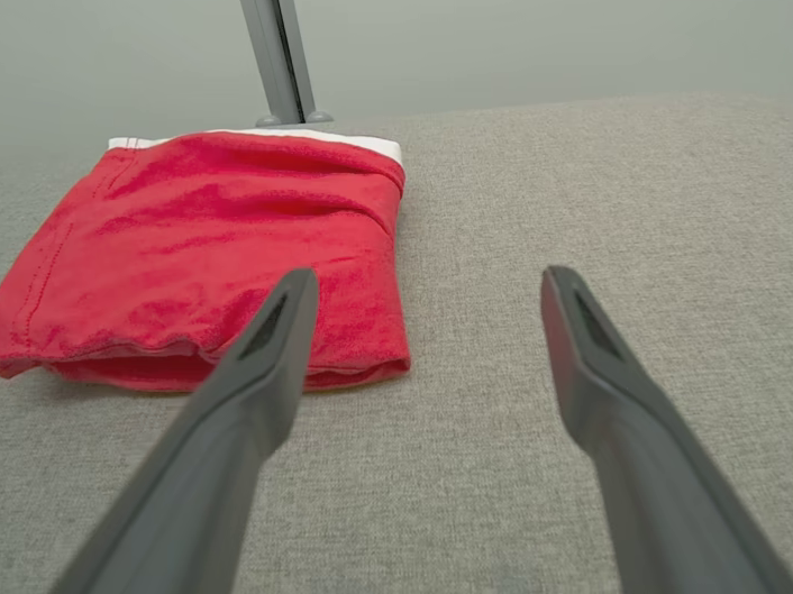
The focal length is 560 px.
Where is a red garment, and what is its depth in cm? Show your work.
Pixel: (221, 208)
Opposite edges: (15, 262), (393, 259)
Apparent size = sqrt((393 - 15)^2 + (262 - 259)^2) = 378 px
Actual size: about 15.8 cm
Distance from the camera = focal length * actual size / apparent size = 560 * 15.8 / 378 = 23.4 cm
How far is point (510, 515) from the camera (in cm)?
17.1
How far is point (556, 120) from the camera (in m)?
0.419
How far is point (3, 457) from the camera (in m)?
0.197
